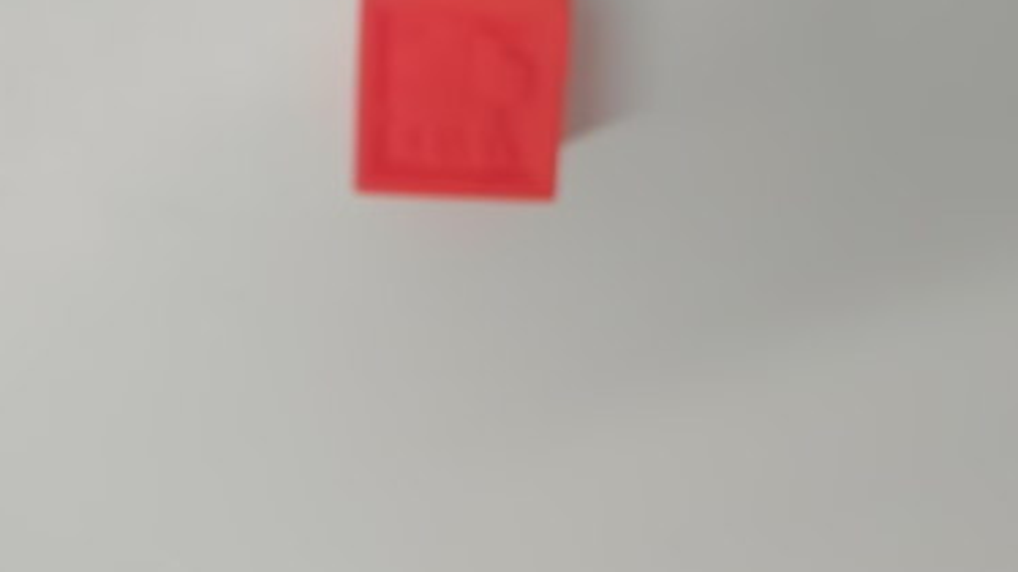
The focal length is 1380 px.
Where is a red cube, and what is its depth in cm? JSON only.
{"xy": [464, 50], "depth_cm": 35.5}
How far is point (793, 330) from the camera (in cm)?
42.7
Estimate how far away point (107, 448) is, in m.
0.443
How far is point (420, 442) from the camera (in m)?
0.441
